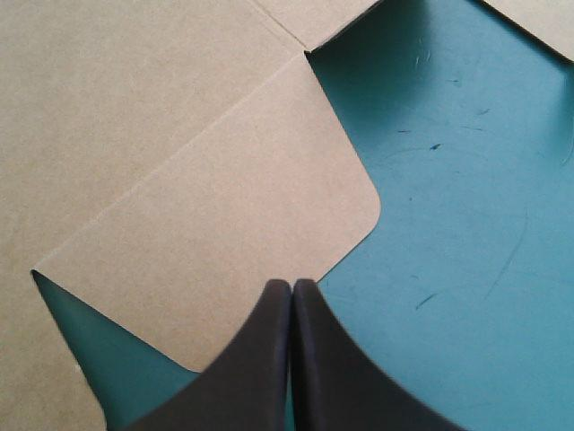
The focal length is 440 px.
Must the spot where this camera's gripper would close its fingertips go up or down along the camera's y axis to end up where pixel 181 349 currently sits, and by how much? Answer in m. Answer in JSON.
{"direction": "down", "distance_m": 0.038}

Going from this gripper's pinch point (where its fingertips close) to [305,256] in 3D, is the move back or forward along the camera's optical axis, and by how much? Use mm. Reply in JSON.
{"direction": "forward", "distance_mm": 91}

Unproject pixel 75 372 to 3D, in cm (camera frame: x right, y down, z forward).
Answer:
(-9.5, 8.0, 20.2)

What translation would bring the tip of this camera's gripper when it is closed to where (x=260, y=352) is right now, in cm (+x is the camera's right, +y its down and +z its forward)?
(-0.6, -0.3, -4.0)

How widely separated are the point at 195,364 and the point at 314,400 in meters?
0.15

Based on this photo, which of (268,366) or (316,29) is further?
(316,29)

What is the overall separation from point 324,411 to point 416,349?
14.9cm

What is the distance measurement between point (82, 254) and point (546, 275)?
220 millimetres

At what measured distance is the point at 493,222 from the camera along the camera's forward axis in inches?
8.43

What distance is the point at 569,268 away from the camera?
20.5 cm

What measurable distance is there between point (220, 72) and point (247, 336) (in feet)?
0.62

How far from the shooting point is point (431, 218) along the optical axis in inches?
8.52

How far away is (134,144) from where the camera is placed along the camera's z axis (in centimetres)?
23.7

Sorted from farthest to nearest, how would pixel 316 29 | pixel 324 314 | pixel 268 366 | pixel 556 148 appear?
pixel 316 29
pixel 556 148
pixel 324 314
pixel 268 366

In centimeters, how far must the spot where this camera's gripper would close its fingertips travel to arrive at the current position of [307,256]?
9.1

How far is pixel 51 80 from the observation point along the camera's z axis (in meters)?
0.25

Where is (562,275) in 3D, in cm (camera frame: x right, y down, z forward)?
(12.6, 3.7, 20.4)

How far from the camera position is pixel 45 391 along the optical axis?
0.655 ft

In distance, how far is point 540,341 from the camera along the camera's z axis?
0.643 feet

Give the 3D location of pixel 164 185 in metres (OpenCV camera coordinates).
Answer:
(-0.062, -0.005, 0.228)

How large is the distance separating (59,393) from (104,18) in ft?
0.67

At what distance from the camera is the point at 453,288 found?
0.20m

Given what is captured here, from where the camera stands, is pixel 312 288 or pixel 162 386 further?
pixel 162 386

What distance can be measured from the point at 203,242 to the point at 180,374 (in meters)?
0.06

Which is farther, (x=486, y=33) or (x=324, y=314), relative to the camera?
(x=486, y=33)

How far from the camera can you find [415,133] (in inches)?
9.12

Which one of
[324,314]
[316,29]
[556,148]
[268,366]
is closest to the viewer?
[268,366]
